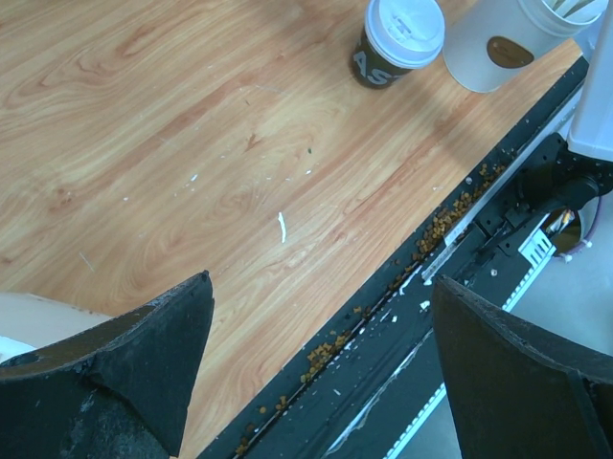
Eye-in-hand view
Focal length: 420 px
**what is distance between the spot at (430, 278) and the spot at (429, 329)
Answer in centimeters.**
Looks like 6.1 cm.

**Say the depth of the spot at (141, 424). Answer in centimeters.**
It's 9.1 cm away.

**In terms of depth, which comes first from the camera: the spot at (215, 76) or the spot at (46, 233)?**
Going with the spot at (46, 233).

**what depth is the spot at (295, 360) at
Answer in centimeters.**
I'd say 44.6 cm.

